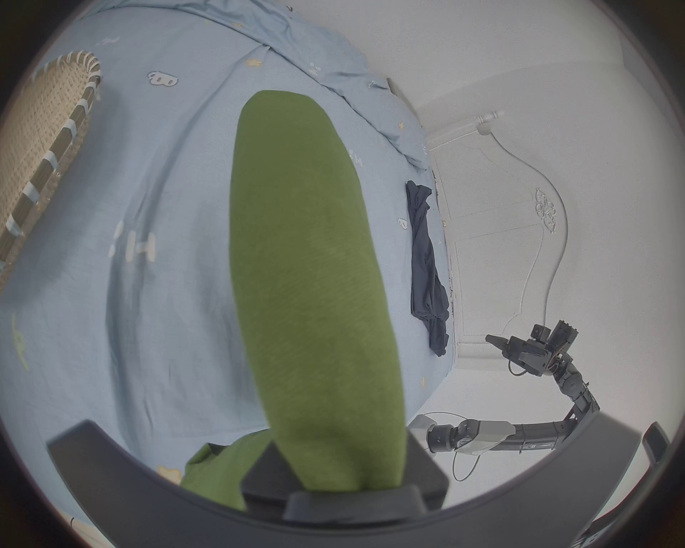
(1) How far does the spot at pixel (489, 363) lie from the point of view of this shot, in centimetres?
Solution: 68.8 cm
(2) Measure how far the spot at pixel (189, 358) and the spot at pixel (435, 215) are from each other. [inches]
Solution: 40.0 in
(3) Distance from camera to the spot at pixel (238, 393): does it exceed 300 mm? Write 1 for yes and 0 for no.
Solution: 0
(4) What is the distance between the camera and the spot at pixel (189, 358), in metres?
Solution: 0.136 m
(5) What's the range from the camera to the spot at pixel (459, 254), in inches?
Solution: 34.5 in
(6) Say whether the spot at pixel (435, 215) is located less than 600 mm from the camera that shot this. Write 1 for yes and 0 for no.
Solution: 0
